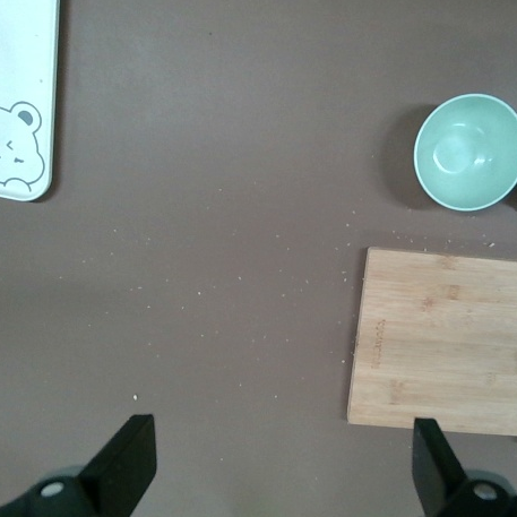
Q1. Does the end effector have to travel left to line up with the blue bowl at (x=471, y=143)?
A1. no

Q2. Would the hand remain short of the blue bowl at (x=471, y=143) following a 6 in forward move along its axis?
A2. yes

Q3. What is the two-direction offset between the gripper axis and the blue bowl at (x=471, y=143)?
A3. right 7.4 in; up 6.4 in

